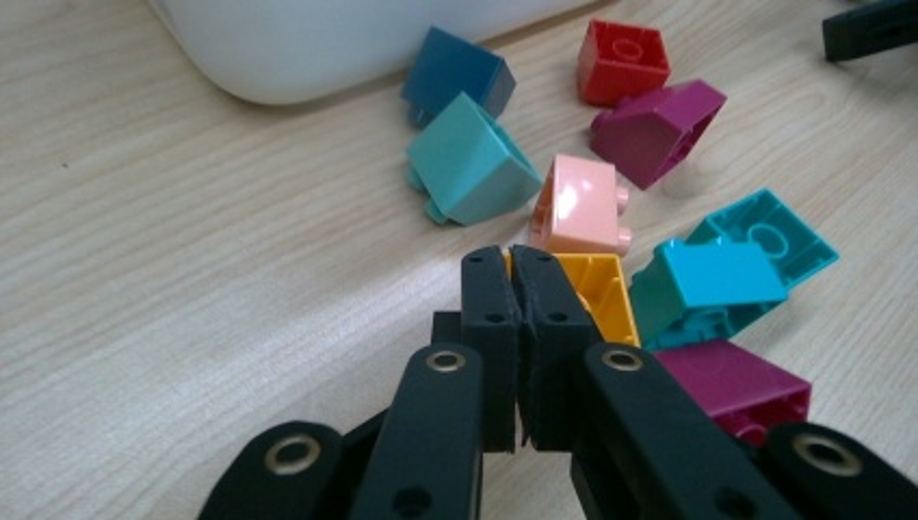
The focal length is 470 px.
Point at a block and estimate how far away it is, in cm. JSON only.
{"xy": [479, 178], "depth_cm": 14.7}
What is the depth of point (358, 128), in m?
0.185
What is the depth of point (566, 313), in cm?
8.1
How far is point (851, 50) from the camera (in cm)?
23.9
